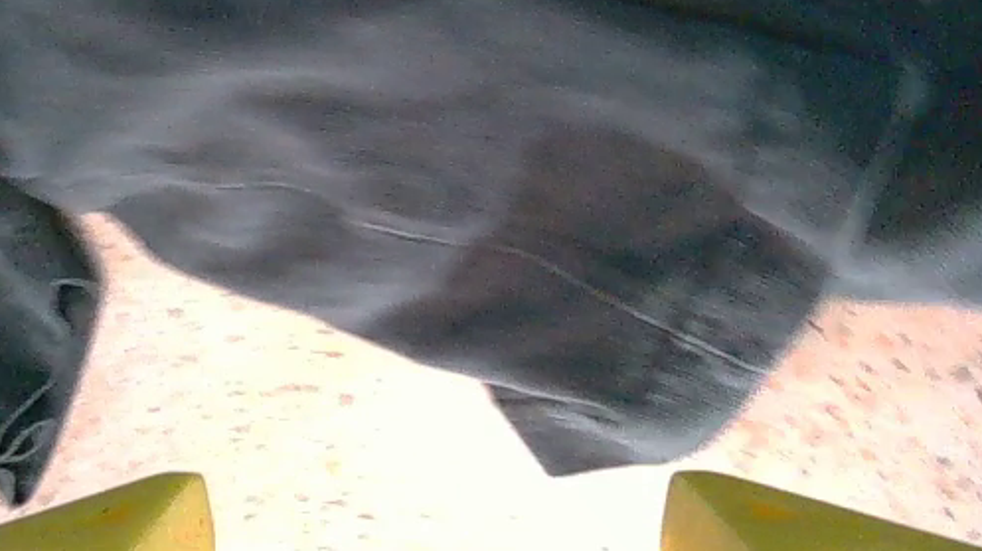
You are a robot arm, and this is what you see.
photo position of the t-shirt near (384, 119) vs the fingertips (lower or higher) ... higher
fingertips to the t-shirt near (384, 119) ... 3.7 inches
